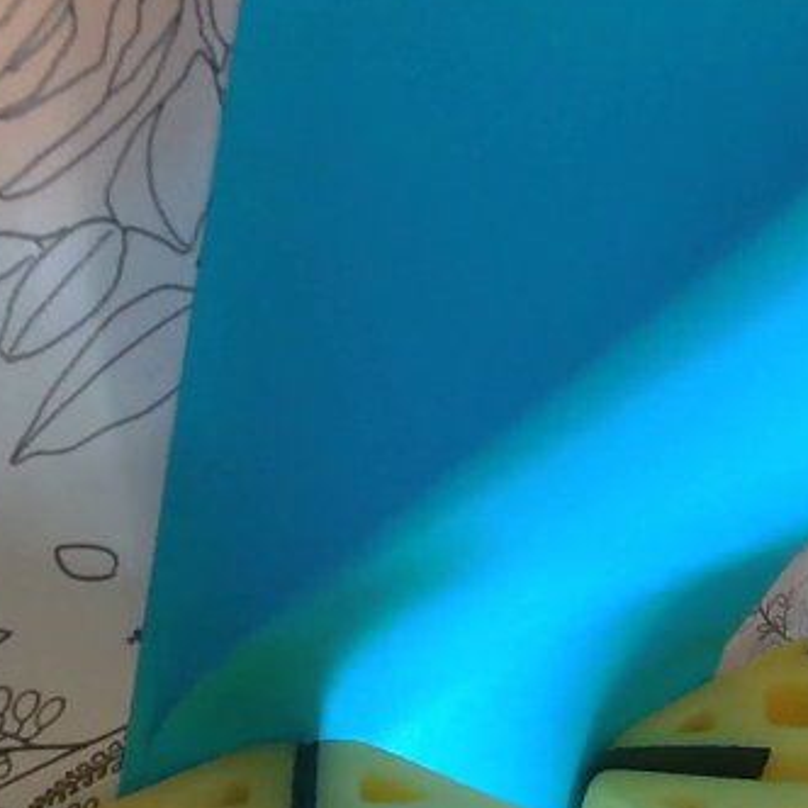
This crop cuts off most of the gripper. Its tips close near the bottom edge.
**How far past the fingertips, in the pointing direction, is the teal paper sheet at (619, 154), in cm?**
1.7 cm forward.

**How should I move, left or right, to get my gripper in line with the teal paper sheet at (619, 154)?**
Right for the teal paper sheet at (619, 154).

